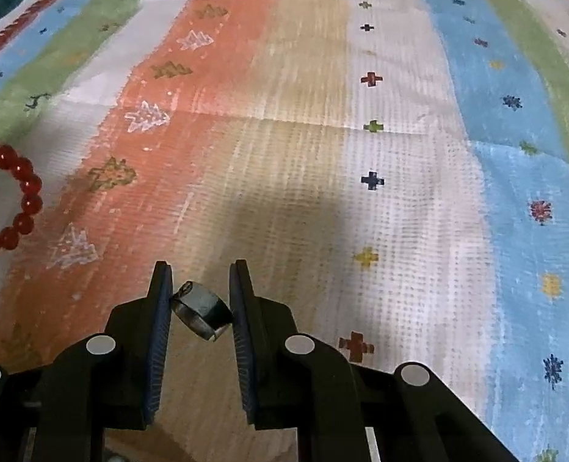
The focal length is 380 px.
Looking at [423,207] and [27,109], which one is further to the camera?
[27,109]

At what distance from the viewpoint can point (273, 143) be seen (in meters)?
0.278

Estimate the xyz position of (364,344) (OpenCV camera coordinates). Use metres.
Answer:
(0.045, 0.062, 0.196)

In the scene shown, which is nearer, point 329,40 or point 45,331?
point 45,331

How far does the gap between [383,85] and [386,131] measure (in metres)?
0.061

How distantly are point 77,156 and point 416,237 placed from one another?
0.266 m

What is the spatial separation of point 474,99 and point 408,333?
0.227 metres

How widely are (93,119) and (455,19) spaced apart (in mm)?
442

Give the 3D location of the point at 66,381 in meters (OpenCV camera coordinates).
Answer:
(-0.042, 0.032, 0.063)

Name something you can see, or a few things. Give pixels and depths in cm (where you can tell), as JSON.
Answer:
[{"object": "cloth", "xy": [329, 152], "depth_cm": 27.0}, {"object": "small silver ring", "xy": [201, 309]}]

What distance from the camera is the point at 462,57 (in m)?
0.339

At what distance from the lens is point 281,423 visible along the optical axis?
0.075 meters

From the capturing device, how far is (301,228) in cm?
24.0

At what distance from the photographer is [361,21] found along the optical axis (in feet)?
1.241

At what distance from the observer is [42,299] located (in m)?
0.203

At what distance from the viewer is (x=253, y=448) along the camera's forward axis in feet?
0.546

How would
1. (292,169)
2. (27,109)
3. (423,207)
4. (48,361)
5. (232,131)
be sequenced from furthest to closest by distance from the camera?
(27,109) → (232,131) → (292,169) → (423,207) → (48,361)

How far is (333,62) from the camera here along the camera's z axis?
334mm
